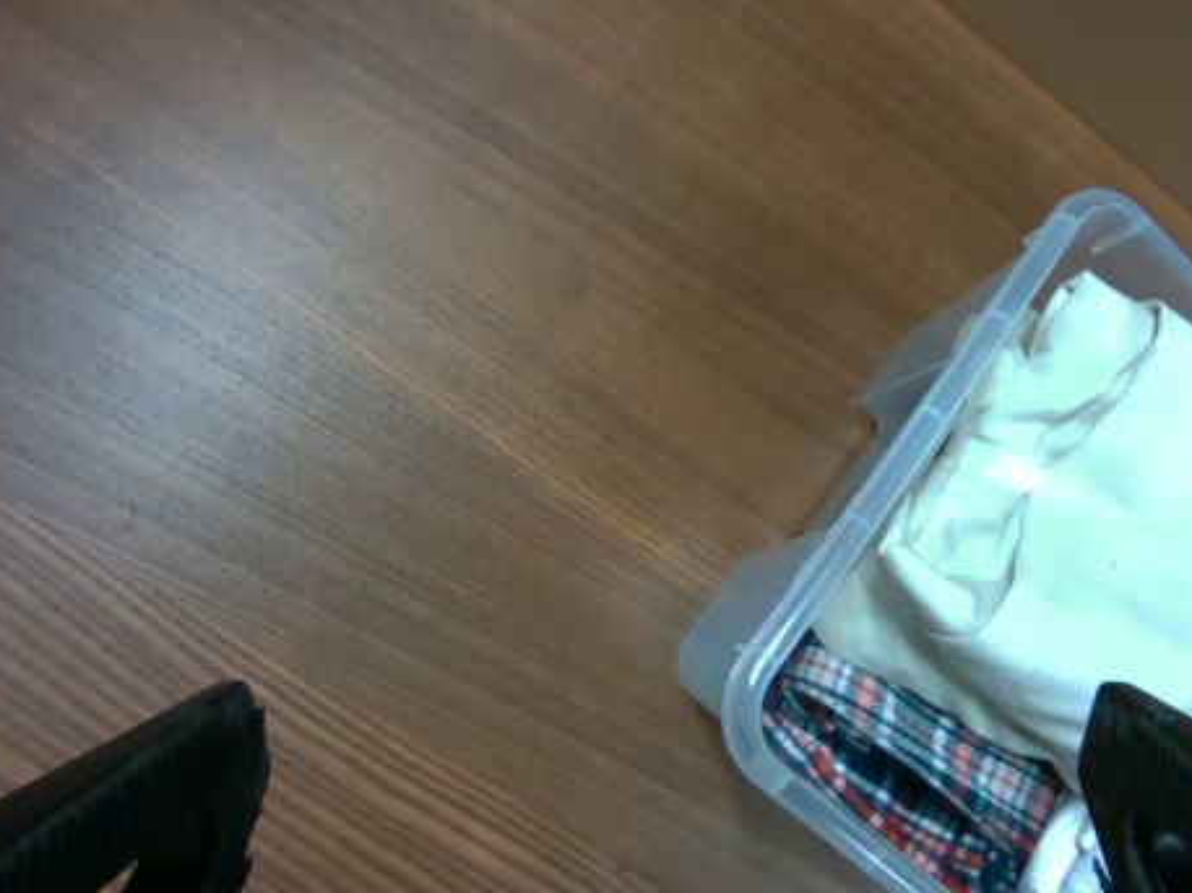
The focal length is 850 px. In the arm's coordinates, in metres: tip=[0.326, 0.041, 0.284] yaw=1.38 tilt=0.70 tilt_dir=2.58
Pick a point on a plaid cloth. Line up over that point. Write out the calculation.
Plaid cloth: at (953, 797)
Spot straight below the gripper: (485, 621)
Offset right in the image ≈ 0.189 m
Offset up in the image ≈ -0.070 m
Image right, in the arm's axes = (cos(yaw), sin(yaw)) = (cos(1.38), sin(1.38)) = (0.190, 0.982)
Image up, in the arm's axes = (-sin(yaw), cos(yaw)) = (-0.982, 0.190)
Move = offset right · image right + offset up · image up = 0.189 · (0.190, 0.982) + (-0.070) · (-0.982, 0.190) = (0.105, 0.172) m
Goal = tip + move = (0.326, 0.041) + (0.105, 0.172) = (0.431, 0.213) m
Distance to move = √(0.105² + 0.172²) = 0.202 m
Lined up to begin with (within 0.02 m)? 0.202 ≥ 0.02, so no
